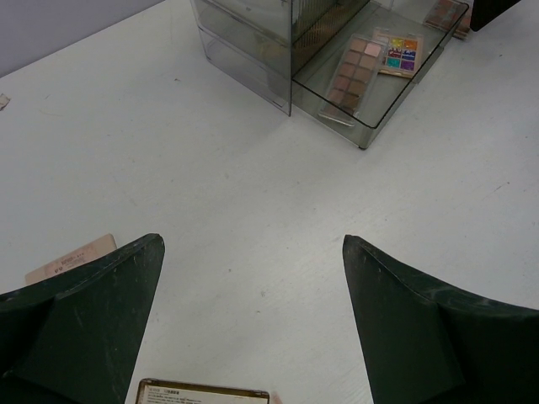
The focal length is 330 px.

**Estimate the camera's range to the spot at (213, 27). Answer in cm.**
41.3 cm

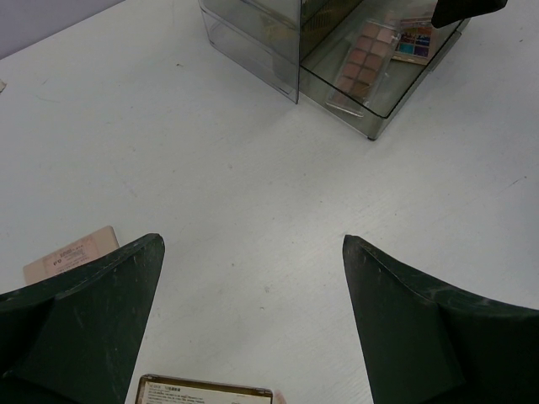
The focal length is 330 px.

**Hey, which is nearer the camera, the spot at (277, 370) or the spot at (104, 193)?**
the spot at (277, 370)

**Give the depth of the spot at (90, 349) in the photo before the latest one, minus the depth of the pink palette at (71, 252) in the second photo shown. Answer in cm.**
-27.6 cm

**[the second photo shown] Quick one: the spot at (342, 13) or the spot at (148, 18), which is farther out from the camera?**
the spot at (148, 18)

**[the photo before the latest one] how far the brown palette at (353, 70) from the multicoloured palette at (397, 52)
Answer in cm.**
7.8 cm

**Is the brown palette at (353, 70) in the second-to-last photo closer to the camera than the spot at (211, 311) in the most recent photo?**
no

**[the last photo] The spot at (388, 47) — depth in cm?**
41.8 cm

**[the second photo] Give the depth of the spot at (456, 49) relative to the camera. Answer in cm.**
43.5 cm

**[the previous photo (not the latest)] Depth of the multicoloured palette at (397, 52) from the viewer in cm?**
45.7 cm

